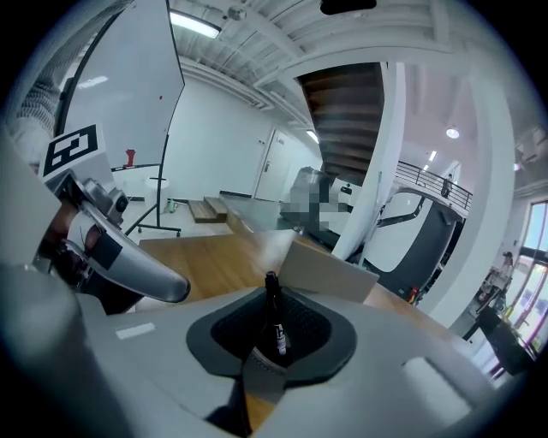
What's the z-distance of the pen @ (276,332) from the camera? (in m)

0.10 m.

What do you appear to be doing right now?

I seem to be handling a dark marker or pen over a wooden table.

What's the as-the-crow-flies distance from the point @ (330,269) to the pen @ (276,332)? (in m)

0.07 m.

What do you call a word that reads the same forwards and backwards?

A palindrome.

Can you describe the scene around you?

I'm in a bright indoor space with white walls, exposed ceiling beams and large windows off to the right. Close to me is a wooden surface, with a dark, marker-like object in front of my gripper and a pale, flat-sided item just beyond it. Further back there's a whiteboard on a stand to the left and a railing up high on the right.

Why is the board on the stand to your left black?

It isn't black; it's white.

